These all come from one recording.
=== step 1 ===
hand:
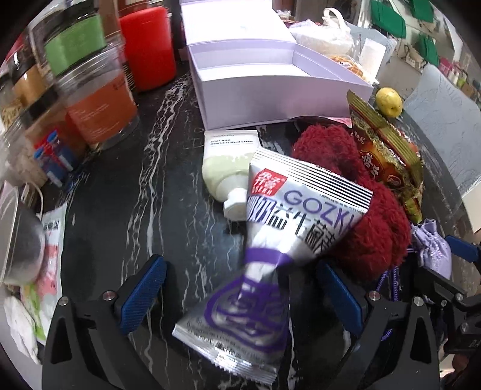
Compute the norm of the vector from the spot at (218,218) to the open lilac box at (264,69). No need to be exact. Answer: 301mm
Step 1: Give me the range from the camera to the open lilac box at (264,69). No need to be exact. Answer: 273mm
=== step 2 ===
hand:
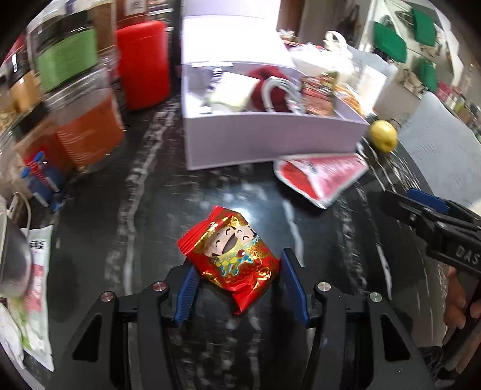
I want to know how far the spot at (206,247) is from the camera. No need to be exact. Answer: 101mm
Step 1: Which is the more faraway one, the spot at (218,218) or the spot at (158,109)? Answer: the spot at (158,109)
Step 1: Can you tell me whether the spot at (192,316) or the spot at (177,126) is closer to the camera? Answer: the spot at (192,316)
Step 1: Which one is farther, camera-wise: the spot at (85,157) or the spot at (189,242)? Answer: the spot at (85,157)
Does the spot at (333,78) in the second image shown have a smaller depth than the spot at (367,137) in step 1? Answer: no
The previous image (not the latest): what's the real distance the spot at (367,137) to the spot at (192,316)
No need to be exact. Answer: 149mm
